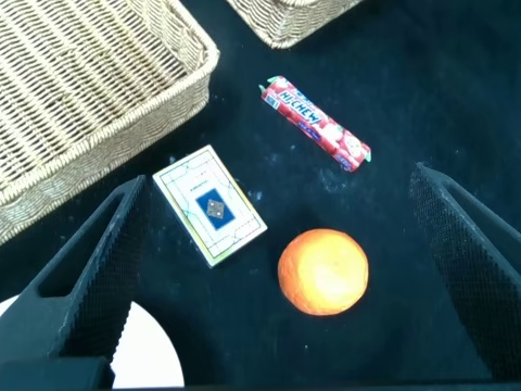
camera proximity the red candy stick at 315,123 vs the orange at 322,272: the orange
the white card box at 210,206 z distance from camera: 0.309 meters
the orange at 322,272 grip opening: 0.068 meters
